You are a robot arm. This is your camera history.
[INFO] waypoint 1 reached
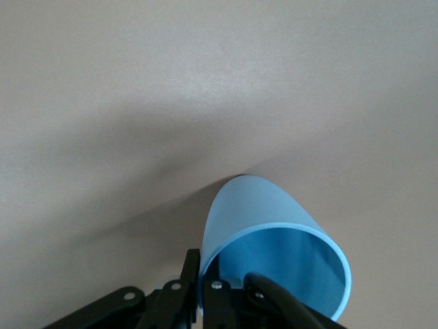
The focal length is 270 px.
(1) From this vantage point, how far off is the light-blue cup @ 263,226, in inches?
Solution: 4.5
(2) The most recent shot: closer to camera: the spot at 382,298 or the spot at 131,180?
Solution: spot at 131,180
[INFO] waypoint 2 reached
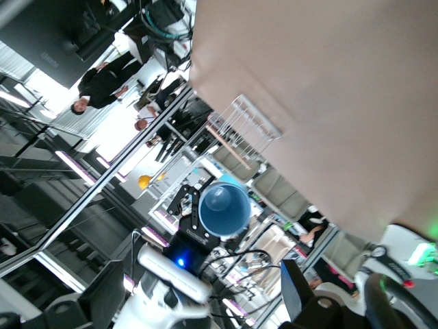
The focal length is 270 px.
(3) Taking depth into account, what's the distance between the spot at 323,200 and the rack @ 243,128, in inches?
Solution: 22.5
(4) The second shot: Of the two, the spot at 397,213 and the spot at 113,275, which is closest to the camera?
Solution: spot at 113,275
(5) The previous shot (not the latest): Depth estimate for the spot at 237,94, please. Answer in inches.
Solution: 8.3
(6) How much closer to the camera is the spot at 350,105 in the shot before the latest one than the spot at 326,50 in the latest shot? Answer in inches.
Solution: 12.1
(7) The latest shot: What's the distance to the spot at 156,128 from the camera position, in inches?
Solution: 56.6
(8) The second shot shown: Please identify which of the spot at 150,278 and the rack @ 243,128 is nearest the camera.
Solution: spot at 150,278
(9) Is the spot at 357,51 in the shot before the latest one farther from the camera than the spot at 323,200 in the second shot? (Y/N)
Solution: N.
